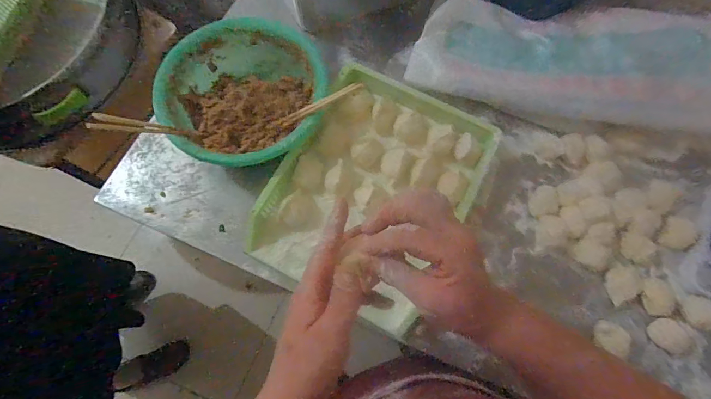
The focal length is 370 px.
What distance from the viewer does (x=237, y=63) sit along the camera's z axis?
628 mm

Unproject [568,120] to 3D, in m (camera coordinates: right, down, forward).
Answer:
(0.347, -0.129, 0.586)

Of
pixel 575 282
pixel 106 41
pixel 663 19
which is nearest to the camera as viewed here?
pixel 575 282

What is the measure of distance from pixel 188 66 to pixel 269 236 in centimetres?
30.4

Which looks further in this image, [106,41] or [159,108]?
[106,41]

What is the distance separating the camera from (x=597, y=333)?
50.5 centimetres

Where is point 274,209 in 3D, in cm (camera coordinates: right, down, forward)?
(-12.0, 1.4, 54.8)

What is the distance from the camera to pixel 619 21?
0.597 meters

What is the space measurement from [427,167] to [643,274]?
1.166ft

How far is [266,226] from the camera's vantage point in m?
0.548

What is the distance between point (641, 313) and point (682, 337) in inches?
2.49

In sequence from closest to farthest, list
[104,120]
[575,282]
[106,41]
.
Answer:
[104,120] → [575,282] → [106,41]

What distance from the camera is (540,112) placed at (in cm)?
59.5

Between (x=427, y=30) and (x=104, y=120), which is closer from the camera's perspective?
(x=104, y=120)

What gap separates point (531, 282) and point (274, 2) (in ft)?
2.105

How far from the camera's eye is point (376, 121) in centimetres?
59.0

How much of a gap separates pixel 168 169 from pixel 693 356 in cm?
82.1

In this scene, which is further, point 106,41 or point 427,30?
point 106,41

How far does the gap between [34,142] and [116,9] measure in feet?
1.144

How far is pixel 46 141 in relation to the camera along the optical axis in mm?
836

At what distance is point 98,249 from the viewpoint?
1.441 metres

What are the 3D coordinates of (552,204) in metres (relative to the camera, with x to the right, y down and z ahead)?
(0.303, 0.008, 0.554)

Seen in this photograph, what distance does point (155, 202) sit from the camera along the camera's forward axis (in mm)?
574
